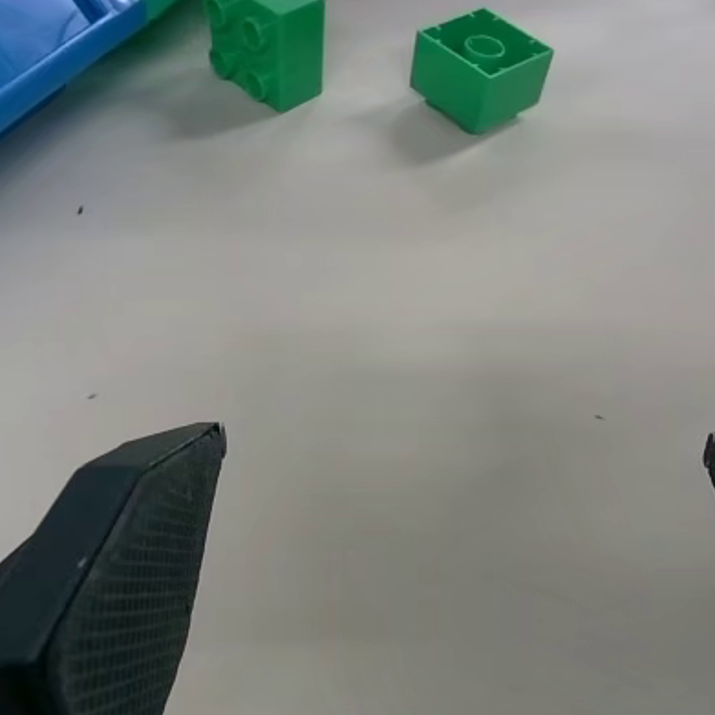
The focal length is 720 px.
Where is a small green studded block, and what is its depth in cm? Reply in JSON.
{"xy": [480, 70], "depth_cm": 20.8}
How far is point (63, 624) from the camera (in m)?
0.06
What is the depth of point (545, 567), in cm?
14.1
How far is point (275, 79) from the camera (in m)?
0.21
